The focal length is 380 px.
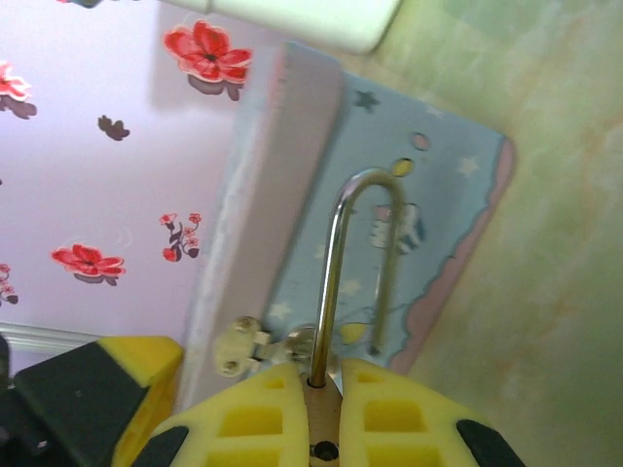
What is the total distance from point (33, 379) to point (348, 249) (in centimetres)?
15.0

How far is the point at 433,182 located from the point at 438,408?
0.219ft

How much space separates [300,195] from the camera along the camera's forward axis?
0.101 metres

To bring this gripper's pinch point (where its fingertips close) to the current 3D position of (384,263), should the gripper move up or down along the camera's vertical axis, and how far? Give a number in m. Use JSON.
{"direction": "up", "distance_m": 0.027}

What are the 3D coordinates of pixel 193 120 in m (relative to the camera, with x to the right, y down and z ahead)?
(-0.175, -0.165, 0.546)

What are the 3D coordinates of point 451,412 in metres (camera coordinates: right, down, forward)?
(0.024, 0.031, 0.066)

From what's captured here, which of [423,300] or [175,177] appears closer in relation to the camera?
[423,300]

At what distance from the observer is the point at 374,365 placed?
0.086m

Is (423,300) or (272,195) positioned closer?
(272,195)

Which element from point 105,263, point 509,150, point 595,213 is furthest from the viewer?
point 105,263

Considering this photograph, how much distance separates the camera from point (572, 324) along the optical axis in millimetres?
87

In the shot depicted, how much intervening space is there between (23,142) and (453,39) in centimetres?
60.5

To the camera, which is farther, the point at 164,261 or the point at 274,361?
the point at 164,261

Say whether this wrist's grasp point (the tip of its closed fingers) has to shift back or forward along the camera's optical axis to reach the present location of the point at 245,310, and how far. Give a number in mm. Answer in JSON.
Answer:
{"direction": "forward", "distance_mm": 17}

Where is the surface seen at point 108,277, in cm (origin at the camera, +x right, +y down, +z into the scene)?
(-37.9, 8.0, 69.4)

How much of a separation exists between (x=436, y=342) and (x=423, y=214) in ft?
0.150

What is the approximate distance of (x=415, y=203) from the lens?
0.374ft

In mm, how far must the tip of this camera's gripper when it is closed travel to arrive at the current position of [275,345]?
28

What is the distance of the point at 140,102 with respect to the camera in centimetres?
52.3

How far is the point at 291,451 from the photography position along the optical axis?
0.057 metres

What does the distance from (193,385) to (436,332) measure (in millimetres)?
84

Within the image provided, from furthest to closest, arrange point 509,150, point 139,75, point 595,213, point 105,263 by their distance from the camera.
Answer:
point 105,263, point 139,75, point 509,150, point 595,213

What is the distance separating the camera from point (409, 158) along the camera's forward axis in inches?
4.29

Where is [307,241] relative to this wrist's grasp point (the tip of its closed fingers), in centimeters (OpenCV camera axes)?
(-0.4, -3.4, 1.4)

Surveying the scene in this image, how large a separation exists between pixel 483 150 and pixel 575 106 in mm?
25

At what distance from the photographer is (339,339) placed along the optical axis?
0.407 feet

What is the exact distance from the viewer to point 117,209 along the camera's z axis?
61.5 centimetres
